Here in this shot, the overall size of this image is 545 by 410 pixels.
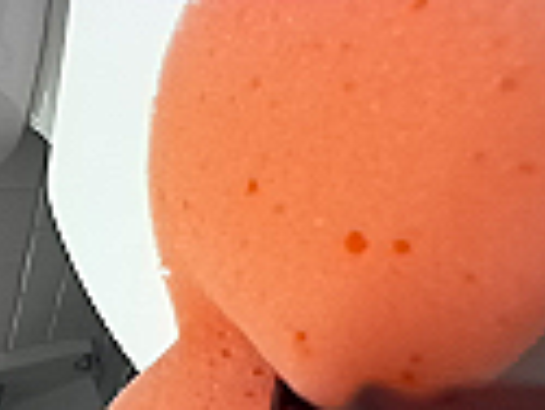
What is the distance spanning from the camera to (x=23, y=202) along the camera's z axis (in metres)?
0.632

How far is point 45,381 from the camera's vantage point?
2.765 feet

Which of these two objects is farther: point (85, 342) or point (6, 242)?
point (85, 342)

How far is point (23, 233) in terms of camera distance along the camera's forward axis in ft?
2.169

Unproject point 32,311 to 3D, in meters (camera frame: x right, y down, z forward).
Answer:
(-0.501, 0.224, 0.764)

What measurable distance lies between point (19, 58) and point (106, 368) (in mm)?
926

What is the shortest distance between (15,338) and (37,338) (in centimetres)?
4.8

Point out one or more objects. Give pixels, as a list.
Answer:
- sponge (385, 198)
- glossy lid (102, 163)

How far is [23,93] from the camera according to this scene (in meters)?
0.381

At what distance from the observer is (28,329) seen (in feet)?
2.557

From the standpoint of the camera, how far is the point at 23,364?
773 millimetres

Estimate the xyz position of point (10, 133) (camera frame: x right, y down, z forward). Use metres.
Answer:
(-0.286, -0.079, 0.400)

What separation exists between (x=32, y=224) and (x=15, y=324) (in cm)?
24.6

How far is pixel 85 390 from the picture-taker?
92.8cm

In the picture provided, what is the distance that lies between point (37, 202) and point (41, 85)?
33.9cm

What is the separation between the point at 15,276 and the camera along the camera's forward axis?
69.3 cm
